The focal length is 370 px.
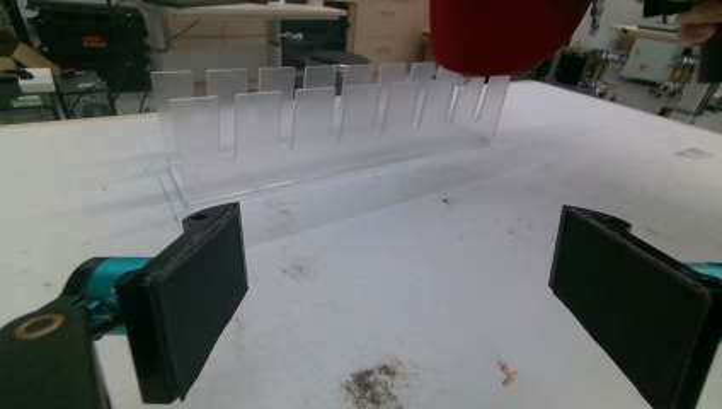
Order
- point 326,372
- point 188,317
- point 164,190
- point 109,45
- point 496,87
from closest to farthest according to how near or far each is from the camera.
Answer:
point 188,317 → point 326,372 → point 164,190 → point 496,87 → point 109,45

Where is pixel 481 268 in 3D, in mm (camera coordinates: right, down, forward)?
(68, 36, 210)

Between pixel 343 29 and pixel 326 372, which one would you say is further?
pixel 343 29

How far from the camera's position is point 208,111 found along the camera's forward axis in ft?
0.69

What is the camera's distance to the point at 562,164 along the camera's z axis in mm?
355

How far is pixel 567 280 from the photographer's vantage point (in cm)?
9.4

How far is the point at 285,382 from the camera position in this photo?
0.463 feet

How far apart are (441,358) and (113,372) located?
0.421 feet

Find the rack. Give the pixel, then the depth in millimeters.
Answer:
(331, 128), 266 millimeters

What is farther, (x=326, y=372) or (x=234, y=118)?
(x=234, y=118)

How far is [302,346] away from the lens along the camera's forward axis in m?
0.15

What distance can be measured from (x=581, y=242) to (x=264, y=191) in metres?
0.21

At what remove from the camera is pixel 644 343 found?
6.8 cm

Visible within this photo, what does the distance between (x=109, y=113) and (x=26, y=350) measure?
5.654 ft

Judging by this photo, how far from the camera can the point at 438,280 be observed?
19.9 cm

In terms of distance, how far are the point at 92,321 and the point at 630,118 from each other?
64.5 centimetres

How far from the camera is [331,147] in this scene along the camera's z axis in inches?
10.76

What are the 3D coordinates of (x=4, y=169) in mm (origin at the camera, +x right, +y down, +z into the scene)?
(-247, -24, 254)
